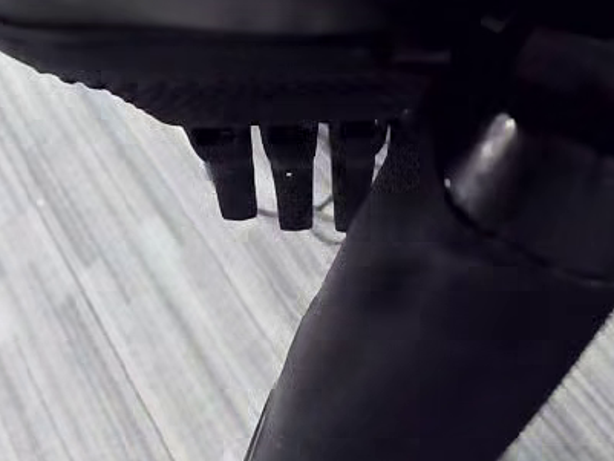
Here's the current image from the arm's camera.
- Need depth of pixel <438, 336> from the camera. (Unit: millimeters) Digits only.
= 59
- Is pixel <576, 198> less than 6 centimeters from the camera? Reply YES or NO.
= YES
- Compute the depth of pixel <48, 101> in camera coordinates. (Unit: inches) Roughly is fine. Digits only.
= 33
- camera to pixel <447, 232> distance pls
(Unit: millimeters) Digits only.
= 52
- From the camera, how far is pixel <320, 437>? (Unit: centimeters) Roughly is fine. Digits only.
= 8
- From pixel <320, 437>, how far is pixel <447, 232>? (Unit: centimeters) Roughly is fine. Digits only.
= 5
